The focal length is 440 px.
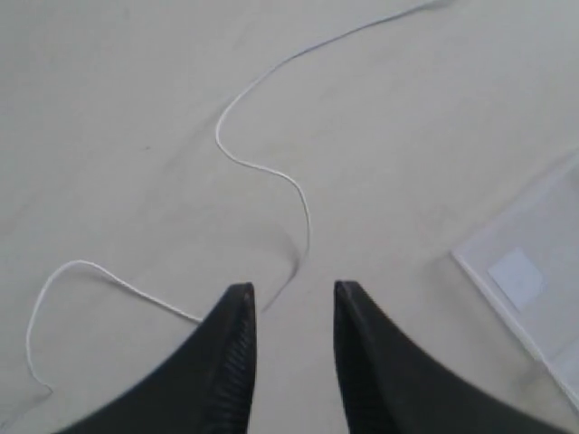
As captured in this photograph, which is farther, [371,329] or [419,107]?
[419,107]

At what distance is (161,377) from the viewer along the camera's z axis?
75 mm

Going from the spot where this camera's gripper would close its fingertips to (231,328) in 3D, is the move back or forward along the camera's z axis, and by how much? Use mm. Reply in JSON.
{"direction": "back", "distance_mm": 29}

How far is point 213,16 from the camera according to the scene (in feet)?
0.911

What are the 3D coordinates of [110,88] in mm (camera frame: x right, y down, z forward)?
(-111, -68, 282)

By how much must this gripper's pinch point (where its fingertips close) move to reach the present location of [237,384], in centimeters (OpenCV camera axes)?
(-1.2, 0.6, -3.0)

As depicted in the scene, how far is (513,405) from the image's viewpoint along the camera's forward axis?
0.283 metres

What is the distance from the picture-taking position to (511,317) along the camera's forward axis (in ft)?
0.919

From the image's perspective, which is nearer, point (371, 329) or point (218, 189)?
point (371, 329)

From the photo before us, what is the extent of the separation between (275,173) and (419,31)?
0.405ft

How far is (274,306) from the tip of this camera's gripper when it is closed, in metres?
0.170

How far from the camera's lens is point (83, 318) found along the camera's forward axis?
0.951 ft

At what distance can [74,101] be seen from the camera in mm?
283

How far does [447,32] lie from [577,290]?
0.586 ft

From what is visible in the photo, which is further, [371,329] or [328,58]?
[328,58]

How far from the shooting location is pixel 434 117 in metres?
0.276

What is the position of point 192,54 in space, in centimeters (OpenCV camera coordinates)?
(-6.0, -8.9, 27.9)

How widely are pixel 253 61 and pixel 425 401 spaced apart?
245 mm

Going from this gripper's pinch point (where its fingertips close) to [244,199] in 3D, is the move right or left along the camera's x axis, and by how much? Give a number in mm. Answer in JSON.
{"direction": "left", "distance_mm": 29}

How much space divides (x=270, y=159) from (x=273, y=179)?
13 millimetres

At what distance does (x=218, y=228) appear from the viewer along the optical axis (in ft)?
0.932

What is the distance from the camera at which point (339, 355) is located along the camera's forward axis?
0.108 m

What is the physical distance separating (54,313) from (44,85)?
0.145 metres

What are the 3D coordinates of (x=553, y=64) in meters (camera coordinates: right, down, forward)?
(0.161, -0.080, 0.273)

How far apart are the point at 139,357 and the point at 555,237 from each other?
0.273 m
